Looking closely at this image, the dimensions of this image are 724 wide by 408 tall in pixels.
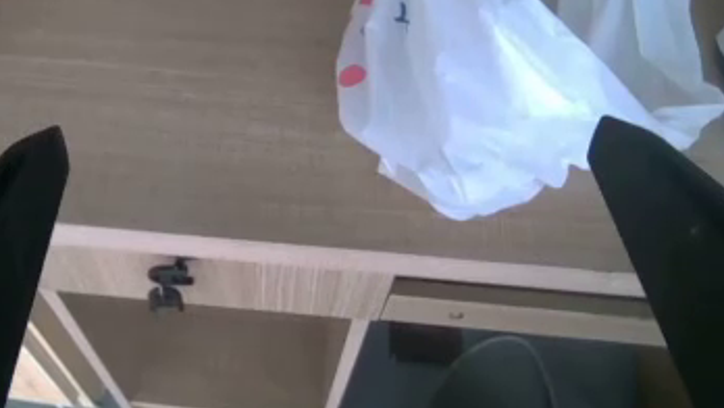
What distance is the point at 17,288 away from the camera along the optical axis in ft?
0.323

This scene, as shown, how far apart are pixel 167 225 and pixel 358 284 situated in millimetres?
154

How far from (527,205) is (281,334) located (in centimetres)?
62.9

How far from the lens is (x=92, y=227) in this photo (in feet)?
1.331

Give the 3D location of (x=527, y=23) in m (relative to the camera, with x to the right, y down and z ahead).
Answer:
(0.071, -0.078, 0.310)

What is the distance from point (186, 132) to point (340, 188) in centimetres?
11.1

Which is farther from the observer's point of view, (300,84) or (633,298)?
(633,298)

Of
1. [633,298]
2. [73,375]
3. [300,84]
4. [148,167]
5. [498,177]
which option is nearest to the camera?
[498,177]

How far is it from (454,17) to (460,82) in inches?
1.21

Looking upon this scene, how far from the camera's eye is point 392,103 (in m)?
0.374

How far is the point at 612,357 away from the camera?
3.958 feet

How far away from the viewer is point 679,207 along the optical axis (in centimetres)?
10.6

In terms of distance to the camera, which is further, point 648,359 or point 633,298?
point 648,359

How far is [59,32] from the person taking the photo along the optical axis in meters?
0.483

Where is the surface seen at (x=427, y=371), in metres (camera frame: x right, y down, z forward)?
(0.100, 0.268, 1.141)

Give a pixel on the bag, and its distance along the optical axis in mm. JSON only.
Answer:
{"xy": [510, 17], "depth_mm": 312}

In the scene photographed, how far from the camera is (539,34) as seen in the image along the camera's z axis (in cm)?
31.1

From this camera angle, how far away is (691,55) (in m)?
0.480
